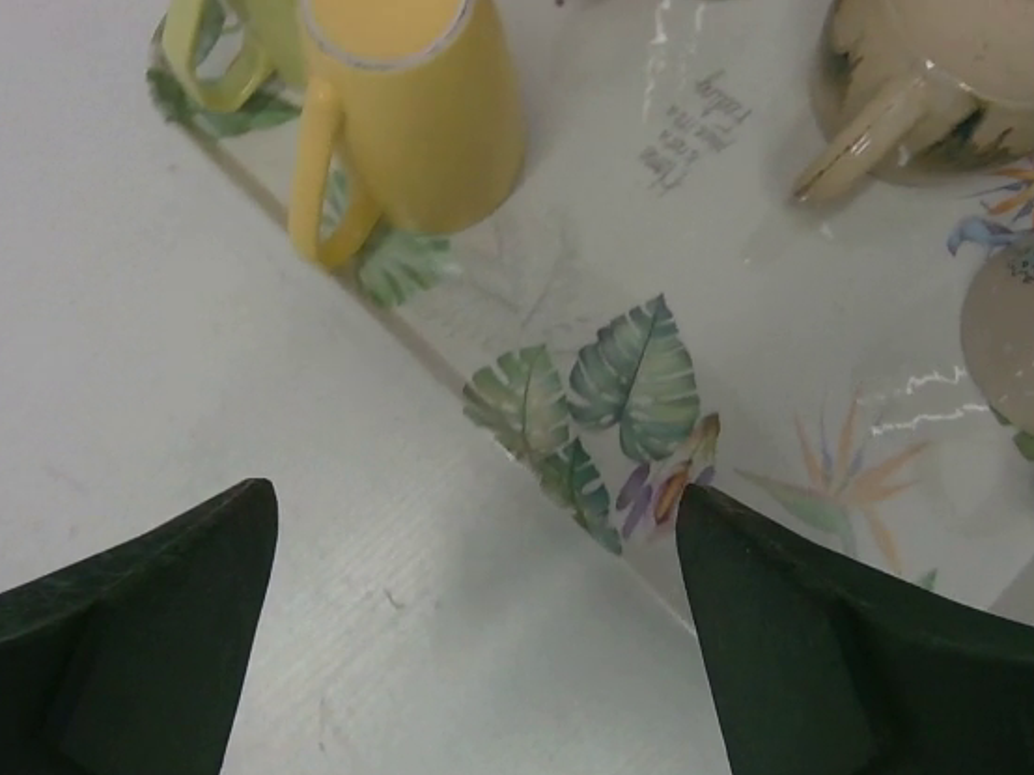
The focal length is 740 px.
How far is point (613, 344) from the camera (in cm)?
30.8
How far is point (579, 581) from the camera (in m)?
0.301
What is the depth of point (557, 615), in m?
0.299
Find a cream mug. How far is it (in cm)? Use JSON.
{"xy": [952, 64], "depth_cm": 24.3}
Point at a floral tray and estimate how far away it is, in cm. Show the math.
Pixel: (654, 327)
Opposite edges: (348, 285), (963, 292)
Apparent size = sqrt((963 - 348)**2 + (292 - 285)**2) = 615 px
Actual size ~ 26.0 cm
Depth = focal length * actual size / apparent size = 740 * 26.0 / 615 = 31.3 cm
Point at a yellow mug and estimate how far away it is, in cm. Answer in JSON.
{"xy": [413, 92], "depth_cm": 22.9}
